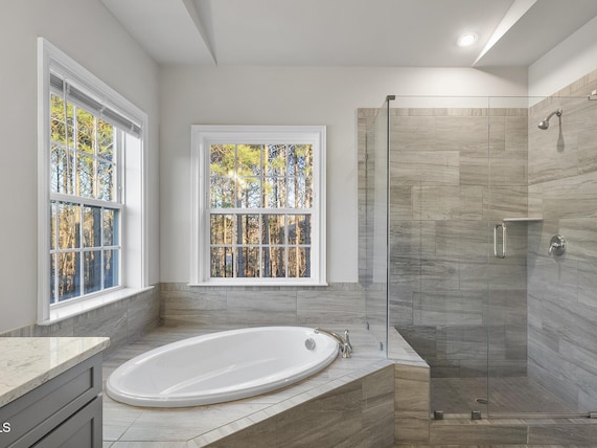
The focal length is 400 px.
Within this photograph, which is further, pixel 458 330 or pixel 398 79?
pixel 398 79

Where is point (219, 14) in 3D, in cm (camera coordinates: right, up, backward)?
(-53, 141, -268)

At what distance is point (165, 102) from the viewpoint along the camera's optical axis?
10.7 feet

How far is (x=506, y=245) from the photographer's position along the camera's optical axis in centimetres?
247

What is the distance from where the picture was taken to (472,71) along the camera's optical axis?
10.4 feet

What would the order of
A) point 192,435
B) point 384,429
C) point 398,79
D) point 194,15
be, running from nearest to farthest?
1. point 192,435
2. point 384,429
3. point 194,15
4. point 398,79

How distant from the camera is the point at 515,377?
2.44 m

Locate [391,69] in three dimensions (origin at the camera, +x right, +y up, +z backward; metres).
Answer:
(0.75, 1.25, -3.19)

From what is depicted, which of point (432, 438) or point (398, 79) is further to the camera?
point (398, 79)

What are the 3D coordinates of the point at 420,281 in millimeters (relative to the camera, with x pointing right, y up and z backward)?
(856, -398, -2748)

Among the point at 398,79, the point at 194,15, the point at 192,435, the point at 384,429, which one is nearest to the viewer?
the point at 192,435

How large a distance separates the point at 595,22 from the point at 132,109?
2.99 m

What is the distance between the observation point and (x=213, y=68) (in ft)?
10.6

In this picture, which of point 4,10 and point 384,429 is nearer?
point 4,10

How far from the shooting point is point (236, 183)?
331 cm

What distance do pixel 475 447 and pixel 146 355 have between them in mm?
1911

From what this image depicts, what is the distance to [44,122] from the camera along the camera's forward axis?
185 centimetres

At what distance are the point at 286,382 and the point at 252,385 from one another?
6.9 inches

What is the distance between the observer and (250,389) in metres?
1.83

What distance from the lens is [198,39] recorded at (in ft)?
9.15

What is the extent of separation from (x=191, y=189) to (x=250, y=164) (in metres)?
0.52

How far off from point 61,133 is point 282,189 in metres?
1.63

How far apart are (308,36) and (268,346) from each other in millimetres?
2237
